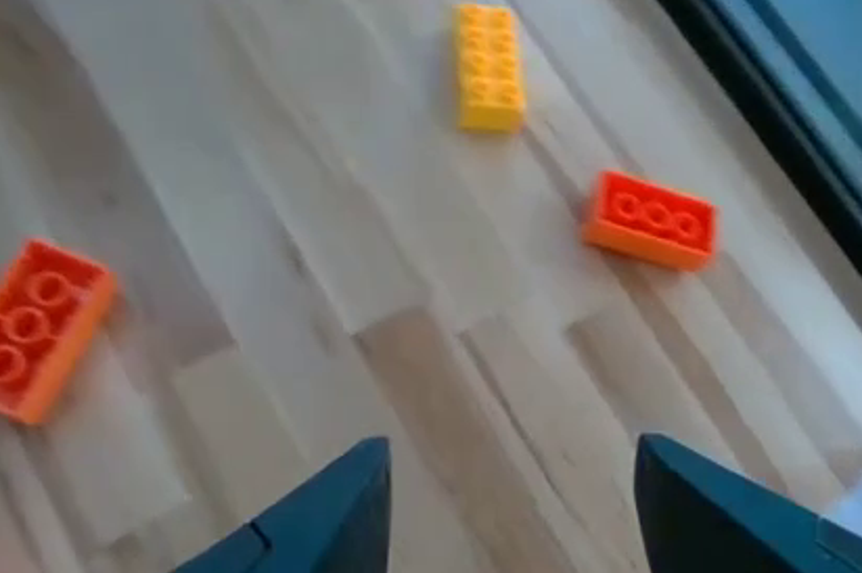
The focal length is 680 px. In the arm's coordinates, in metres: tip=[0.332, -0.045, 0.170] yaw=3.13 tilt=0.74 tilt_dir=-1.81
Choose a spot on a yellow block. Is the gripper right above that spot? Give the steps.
Yellow block: at (488, 65)
Going straight down, the gripper lands at: (391, 548)
Error right in the picture: about 0.038 m
Error up in the picture: about 0.234 m
Picture right, in the arm's axes = (cos(yaw), sin(yaw)) = (cos(3.13), sin(3.13)) = (-1.000, 0.012)
Picture up, in the arm's axes = (-sin(yaw), cos(yaw)) = (-0.012, -1.000)
Move = error right * picture right + error up * picture up = 0.038 * (-1.000, 0.012) + 0.234 * (-0.012, -1.000) = (-0.041, -0.234) m
Target = tip + move = (0.332, -0.045) + (-0.041, -0.234) = (0.291, -0.279) m
Distance to move = sqrt((-0.041)^2 + (-0.234)^2) = 0.238 m
Lined up (within 0.02 m)? 0.238 >= 0.02, so no
